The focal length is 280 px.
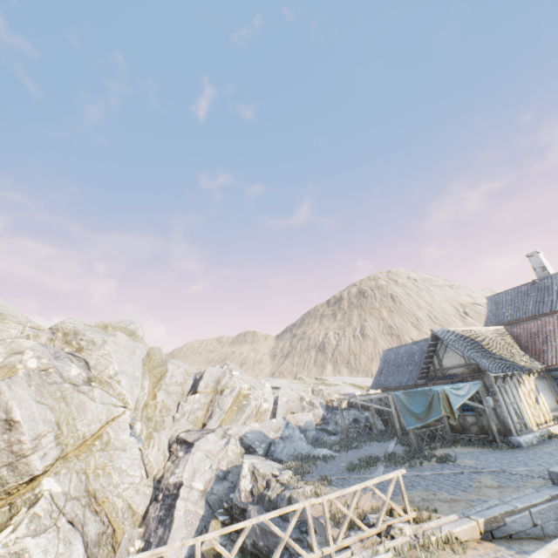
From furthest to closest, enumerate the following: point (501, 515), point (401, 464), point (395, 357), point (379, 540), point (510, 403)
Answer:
point (395, 357) > point (510, 403) > point (401, 464) > point (501, 515) > point (379, 540)

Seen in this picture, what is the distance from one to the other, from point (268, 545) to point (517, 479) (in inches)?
377

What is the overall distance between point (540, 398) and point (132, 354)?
28.0 meters

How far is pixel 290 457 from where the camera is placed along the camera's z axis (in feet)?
56.7

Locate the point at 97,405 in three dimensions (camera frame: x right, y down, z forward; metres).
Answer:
(-11.39, 7.95, 17.48)

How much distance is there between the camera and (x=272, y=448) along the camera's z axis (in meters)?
18.6

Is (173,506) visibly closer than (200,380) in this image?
Yes

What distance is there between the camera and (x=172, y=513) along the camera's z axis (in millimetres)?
14820

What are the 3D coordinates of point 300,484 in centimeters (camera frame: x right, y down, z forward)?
(97, 930, 1264)

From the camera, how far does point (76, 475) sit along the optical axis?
14578 mm

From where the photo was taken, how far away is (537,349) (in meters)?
17.8

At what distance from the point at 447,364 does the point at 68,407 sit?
23.2m

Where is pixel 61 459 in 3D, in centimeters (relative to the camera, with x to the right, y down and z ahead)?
(-1142, 945, 1464)

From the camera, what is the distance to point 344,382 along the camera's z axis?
3925 centimetres

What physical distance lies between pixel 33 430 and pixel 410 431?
20072 mm

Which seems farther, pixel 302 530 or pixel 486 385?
pixel 486 385

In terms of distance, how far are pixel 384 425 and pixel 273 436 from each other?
36.1 ft

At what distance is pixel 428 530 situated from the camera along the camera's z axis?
23.2ft

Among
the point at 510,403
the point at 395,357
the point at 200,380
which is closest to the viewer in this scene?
the point at 510,403

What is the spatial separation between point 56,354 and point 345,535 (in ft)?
64.6

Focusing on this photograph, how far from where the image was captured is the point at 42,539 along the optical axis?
39.7 ft

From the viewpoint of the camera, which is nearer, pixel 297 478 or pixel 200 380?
pixel 297 478

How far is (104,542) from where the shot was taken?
45.1 feet
